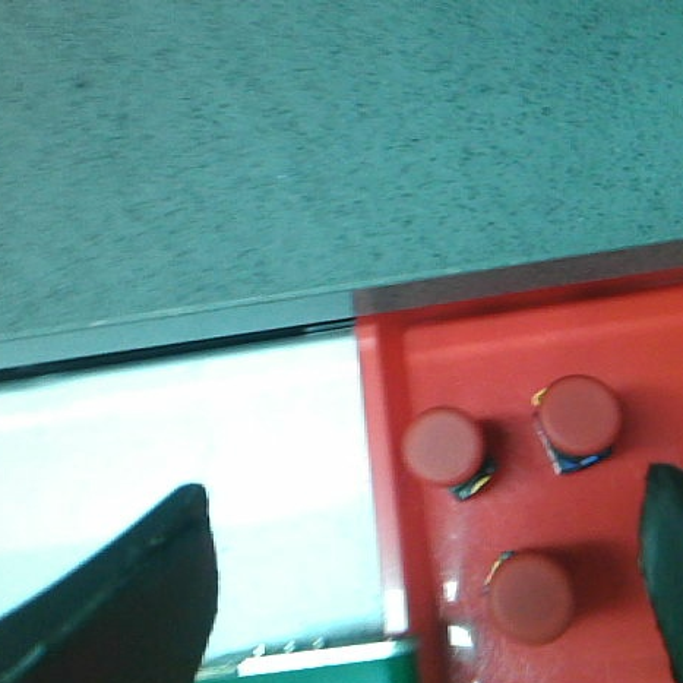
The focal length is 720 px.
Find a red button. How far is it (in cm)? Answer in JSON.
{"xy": [445, 442], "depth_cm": 32.7}
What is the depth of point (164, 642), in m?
0.093
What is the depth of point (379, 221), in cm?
34.7
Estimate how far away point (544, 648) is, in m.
0.365
